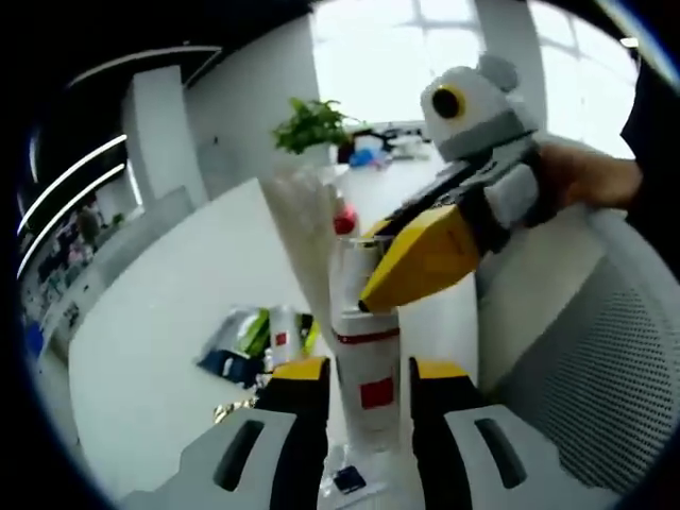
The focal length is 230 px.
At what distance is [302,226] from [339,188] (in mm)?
68

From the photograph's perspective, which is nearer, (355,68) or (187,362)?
(187,362)

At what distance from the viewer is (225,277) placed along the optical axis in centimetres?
36.3

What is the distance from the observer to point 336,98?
1.845 meters

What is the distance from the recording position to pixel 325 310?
0.156 m

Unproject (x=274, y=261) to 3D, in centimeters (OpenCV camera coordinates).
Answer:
(-15.5, 0.1, 38.0)

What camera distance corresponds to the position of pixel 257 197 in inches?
31.02

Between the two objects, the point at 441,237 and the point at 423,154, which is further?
the point at 423,154

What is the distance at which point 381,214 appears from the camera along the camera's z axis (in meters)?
0.471

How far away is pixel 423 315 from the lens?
0.799 ft

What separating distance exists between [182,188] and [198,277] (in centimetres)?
164.2

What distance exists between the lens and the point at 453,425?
0.050 meters

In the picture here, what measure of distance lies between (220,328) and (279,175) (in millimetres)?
260

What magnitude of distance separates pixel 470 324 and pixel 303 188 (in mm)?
212

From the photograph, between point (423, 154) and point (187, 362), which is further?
point (423, 154)

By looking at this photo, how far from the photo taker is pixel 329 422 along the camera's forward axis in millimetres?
158

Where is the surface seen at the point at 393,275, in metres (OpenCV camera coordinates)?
(0.011, 0.005, 0.076)

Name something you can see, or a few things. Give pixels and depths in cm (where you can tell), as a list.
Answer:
- white table (159, 351)
- red-collared pump bottle (368, 367): 8.5 cm
- red square label (367, 388): 8.6 cm
